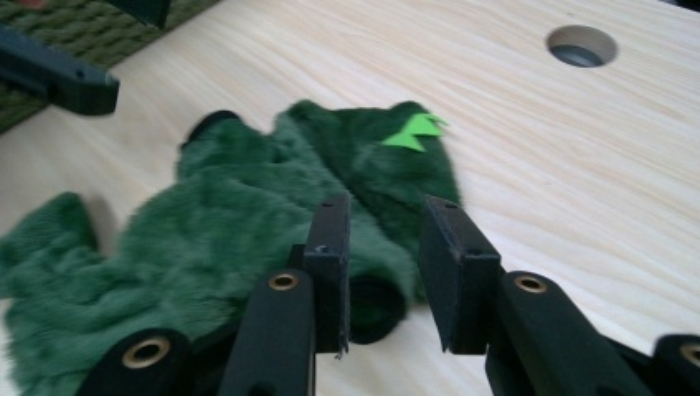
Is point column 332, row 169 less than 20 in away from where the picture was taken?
yep

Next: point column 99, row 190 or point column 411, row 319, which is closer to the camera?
point column 411, row 319

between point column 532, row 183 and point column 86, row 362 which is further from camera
point column 532, row 183

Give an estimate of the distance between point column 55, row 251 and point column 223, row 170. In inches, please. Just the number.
4.1

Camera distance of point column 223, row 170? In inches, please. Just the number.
7.6

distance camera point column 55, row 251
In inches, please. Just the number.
7.7

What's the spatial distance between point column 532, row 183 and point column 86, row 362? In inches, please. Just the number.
9.7

